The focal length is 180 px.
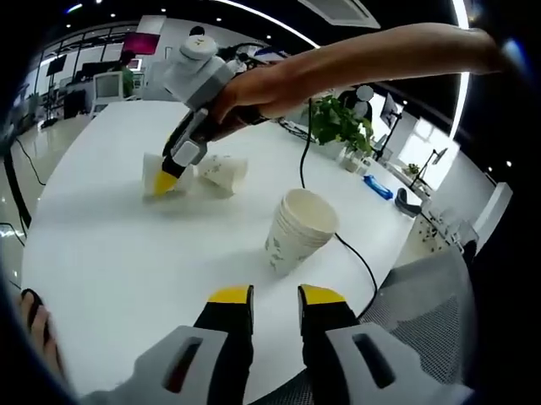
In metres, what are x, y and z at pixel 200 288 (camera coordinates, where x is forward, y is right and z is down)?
(0.182, -0.088, 0.102)

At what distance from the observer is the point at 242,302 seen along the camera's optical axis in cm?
8.4

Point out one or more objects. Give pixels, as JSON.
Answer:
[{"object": "white round table", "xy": [110, 252]}, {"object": "black cable", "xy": [350, 248]}]

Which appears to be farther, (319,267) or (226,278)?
(319,267)

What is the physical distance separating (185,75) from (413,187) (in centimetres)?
350.1

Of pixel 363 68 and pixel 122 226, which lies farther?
pixel 122 226

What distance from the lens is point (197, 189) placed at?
31.5 cm

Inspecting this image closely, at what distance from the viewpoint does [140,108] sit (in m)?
0.571

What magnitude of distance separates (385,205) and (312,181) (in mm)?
411

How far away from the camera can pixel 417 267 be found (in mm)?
292

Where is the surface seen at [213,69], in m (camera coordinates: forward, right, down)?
(0.137, -0.063, -0.136)

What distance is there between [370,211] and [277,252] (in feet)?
1.564

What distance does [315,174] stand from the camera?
0.611m

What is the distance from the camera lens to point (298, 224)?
0.178m

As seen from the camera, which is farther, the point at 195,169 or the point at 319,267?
the point at 195,169

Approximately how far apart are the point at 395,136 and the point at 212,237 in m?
5.838

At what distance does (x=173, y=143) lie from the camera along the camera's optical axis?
9.34 inches

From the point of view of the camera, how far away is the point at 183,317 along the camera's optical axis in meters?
0.144
